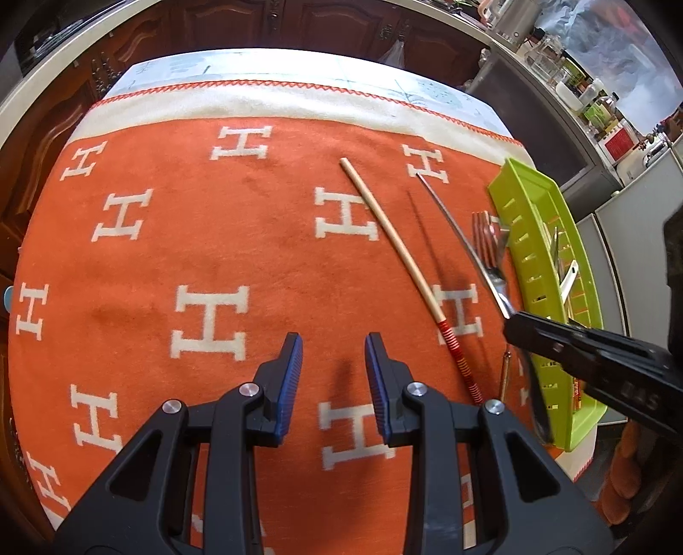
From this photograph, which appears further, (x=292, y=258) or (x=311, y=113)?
(x=311, y=113)

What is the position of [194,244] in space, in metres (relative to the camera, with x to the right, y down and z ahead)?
(-0.092, -0.016, 0.154)

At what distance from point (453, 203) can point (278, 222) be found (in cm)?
16.2

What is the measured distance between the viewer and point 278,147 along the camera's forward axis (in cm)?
20.0

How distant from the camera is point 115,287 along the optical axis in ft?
0.42

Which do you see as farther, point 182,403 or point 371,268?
point 371,268

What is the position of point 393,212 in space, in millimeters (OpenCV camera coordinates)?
(47, -45, 202)

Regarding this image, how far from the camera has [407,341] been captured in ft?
0.54

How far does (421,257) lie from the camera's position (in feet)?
0.63

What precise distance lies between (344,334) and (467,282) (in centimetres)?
11.2

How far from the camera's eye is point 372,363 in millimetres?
98

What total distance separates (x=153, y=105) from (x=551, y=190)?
1.620 ft

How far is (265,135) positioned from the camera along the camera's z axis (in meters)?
0.20

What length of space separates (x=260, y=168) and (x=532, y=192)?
1.064 ft

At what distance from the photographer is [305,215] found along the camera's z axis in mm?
181

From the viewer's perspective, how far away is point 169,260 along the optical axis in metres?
0.15

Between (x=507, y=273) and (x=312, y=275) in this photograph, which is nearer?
(x=312, y=275)

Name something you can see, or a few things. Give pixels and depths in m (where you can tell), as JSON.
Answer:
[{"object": "wooden chopstick", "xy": [396, 243], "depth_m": 0.187}, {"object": "green tray", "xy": [529, 200]}]
